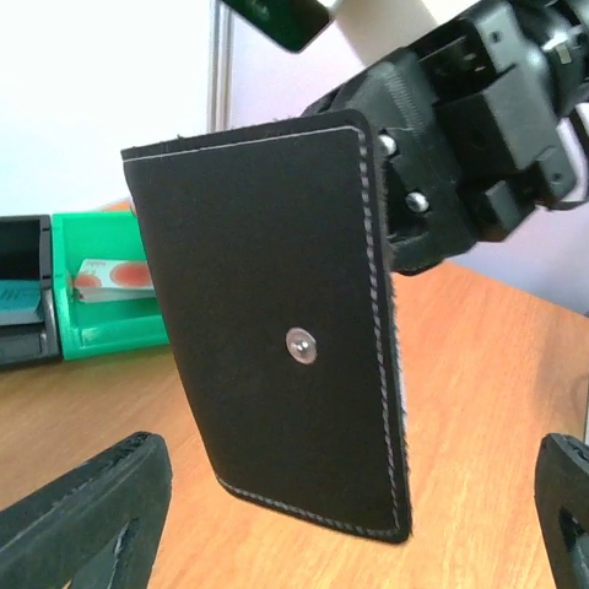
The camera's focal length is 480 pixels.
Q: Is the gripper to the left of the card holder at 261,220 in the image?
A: No.
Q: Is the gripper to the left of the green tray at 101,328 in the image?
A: No.
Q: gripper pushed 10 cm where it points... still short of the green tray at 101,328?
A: Yes.
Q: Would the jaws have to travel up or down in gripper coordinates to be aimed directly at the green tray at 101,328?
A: Down.
